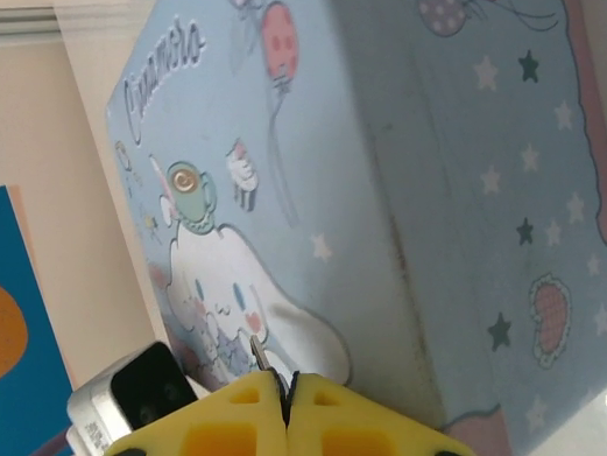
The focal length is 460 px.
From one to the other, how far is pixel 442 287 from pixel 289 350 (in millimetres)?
44

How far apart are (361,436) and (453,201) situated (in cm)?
4.3

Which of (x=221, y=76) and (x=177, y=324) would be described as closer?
(x=221, y=76)

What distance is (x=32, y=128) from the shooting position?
67.8 centimetres

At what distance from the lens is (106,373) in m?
0.173

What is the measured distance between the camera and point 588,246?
10.4cm

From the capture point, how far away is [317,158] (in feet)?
0.270

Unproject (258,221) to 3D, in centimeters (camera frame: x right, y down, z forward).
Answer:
(-1.1, -0.2, 10.6)

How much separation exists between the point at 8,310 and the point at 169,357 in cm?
57.7

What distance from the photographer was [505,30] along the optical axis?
0.093 meters

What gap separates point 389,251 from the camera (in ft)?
0.247

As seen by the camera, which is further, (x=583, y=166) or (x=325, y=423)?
(x=583, y=166)

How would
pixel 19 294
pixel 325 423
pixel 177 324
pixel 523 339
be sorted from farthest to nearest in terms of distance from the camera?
pixel 19 294
pixel 177 324
pixel 523 339
pixel 325 423

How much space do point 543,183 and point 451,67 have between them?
0.107 ft

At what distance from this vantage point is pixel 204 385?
182 millimetres

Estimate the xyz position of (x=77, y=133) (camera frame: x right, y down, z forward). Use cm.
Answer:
(-35.9, -15.0, 70.9)

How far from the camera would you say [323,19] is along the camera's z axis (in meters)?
0.073

